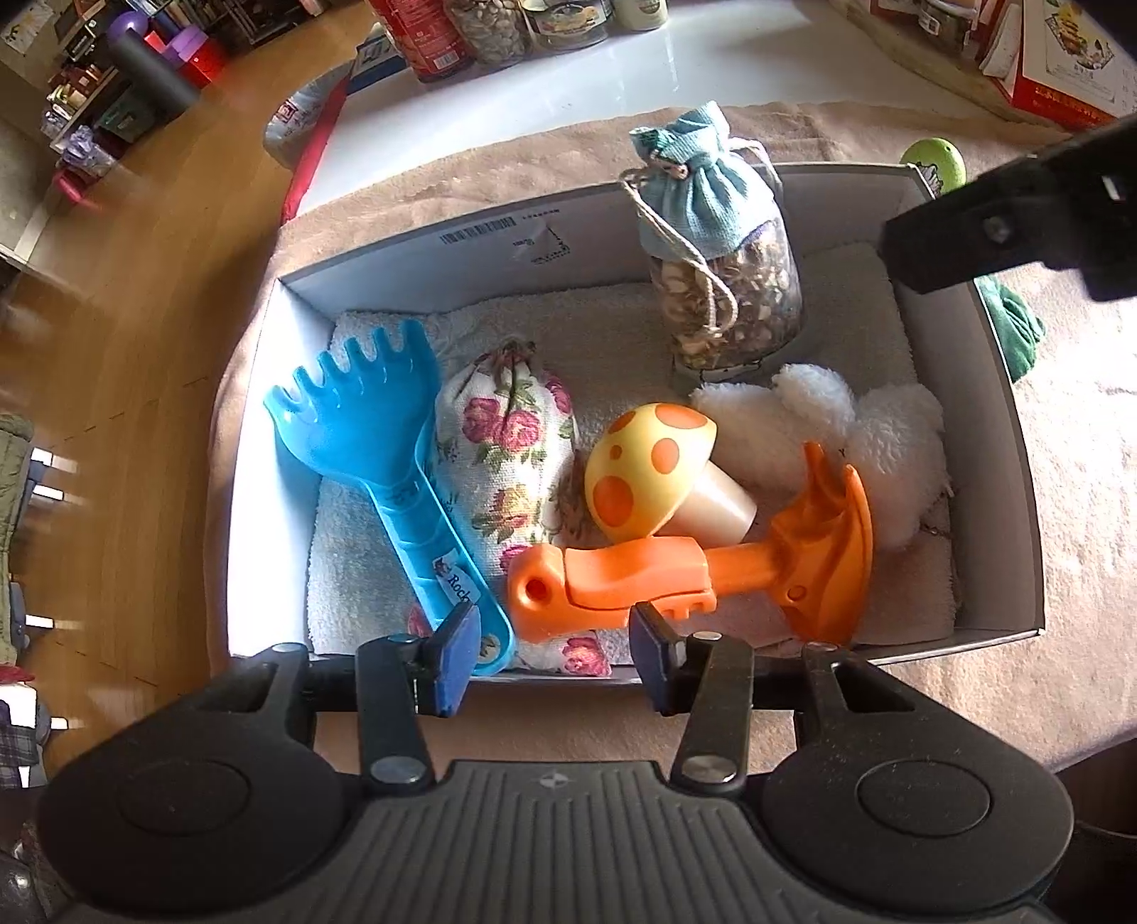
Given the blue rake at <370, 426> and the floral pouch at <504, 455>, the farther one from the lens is the blue rake.
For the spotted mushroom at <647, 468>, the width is 6 centimeters.
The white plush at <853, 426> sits 19 centimeters from the camera.
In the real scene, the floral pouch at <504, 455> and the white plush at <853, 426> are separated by 14 centimeters, point to point.
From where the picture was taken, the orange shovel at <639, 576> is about 19 centimeters away.
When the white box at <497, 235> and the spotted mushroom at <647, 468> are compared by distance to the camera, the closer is the spotted mushroom.
